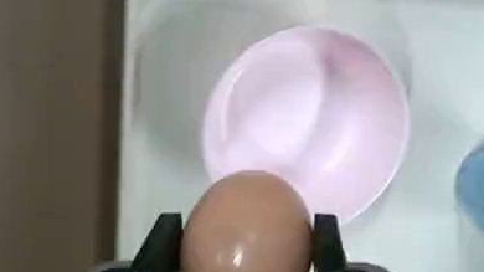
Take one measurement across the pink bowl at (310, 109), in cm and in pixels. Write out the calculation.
True size ≈ 12.0 cm
Edges: (216, 87), (405, 148)
Apparent size = √((405 − 216)² + (148 − 87)²) = 199 px
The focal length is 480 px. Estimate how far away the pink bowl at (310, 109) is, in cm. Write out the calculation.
Depth = focal length × true size ÷ apparent size = 480 × 12.0 ÷ 199 = 28.9 cm
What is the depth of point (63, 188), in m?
0.290
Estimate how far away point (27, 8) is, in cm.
26.9
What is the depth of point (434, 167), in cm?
34.8
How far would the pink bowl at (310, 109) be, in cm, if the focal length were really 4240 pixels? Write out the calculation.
Depth = focal length × true size ÷ apparent size = 4240 × 12.0 ÷ 199 = 255.7 cm
